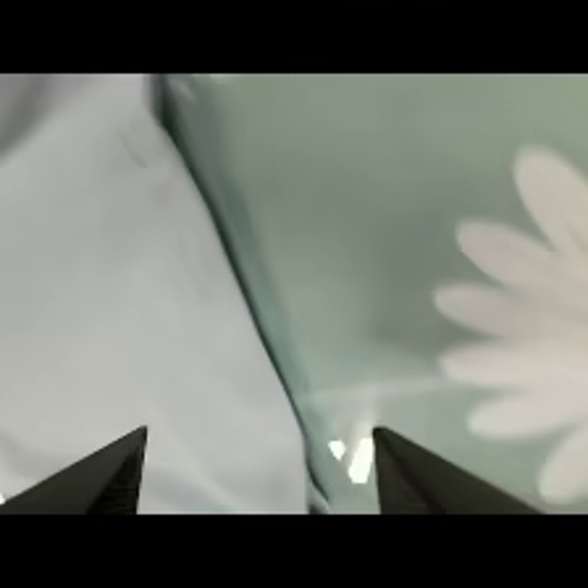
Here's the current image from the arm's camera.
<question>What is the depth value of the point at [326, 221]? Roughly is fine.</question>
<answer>About 18 centimetres from the camera.</answer>
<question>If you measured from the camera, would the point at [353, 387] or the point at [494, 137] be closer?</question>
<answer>Looks like the point at [494, 137].</answer>
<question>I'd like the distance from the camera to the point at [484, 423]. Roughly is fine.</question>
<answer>Maybe 19 centimetres.</answer>
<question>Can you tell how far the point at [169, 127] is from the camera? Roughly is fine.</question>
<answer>Roughly 20 centimetres.</answer>
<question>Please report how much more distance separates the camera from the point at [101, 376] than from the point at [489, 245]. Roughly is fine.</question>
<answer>By about 13 centimetres.</answer>
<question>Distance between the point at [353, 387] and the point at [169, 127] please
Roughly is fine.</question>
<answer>About 11 centimetres.</answer>
